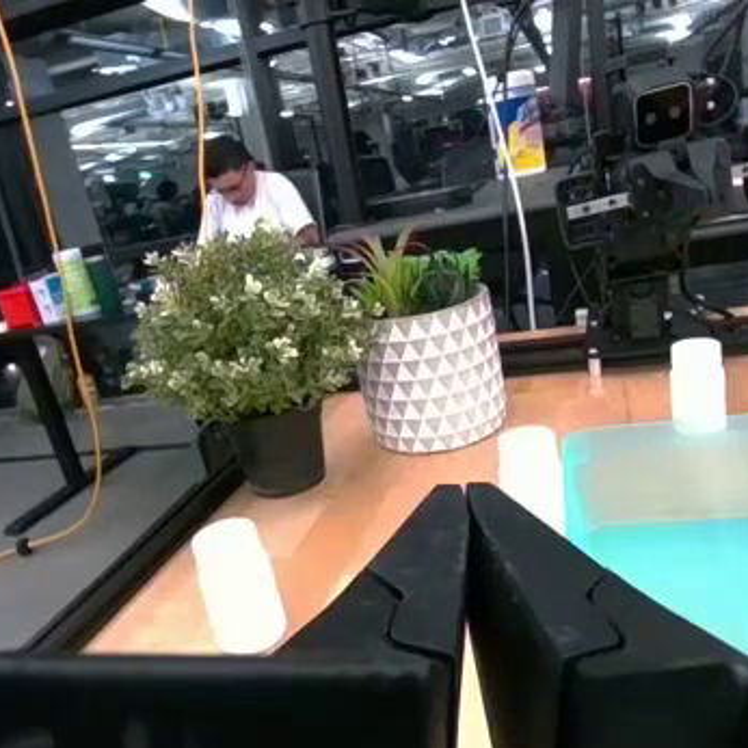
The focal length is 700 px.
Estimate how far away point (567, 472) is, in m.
0.448
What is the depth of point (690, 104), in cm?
54.1
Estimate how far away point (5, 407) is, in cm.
465.7
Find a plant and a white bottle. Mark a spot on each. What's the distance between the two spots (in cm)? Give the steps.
Plant: at (254, 334), depth ≈ 51.2 cm
White bottle: at (695, 353), depth ≈ 54.2 cm
Gap across the image ≈ 33.6 cm
Depth gap = 54.2 - 51.2 = 3.0 cm
Straight-line distance = √(gap across the image² + depth gap²) = √(33.6² + 3.0²) = 33.7 cm
